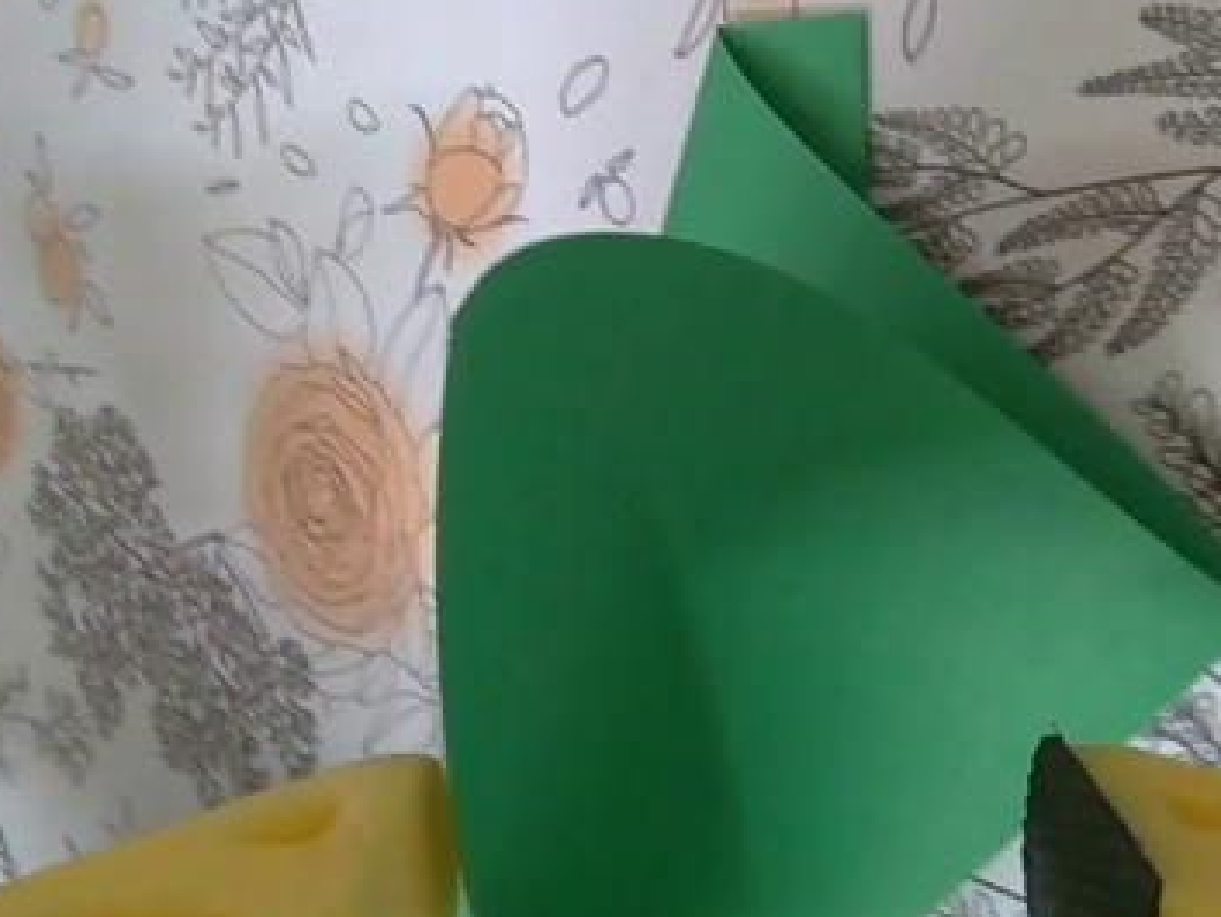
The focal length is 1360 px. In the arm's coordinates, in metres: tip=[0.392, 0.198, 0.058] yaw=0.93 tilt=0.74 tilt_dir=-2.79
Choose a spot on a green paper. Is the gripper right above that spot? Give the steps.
Green paper: pixel (804, 576)
Where the gripper would land: (962, 684)
Offset right in the picture ≈ -0.009 m
Offset up in the picture ≈ 0.011 m
Picture right, in the arm's axes = (cos(yaw), sin(yaw)) = (cos(0.93), sin(0.93)) = (0.598, 0.802)
Picture up, in the arm's axes = (-sin(yaw), cos(yaw)) = (-0.802, 0.598)
Move = offset right · picture right + offset up · picture up = -0.009 · (0.598, 0.802) + 0.011 · (-0.802, 0.598) = (-0.014, -0.001) m
Goal = tip + move = (0.392, 0.198) + (-0.014, -0.001) = (0.378, 0.197) m
Distance to move = √((-0.014)² + (-0.001)²) = 0.014 m
Lined up (within 0.02 m)? 0.014 < 0.02, so yes
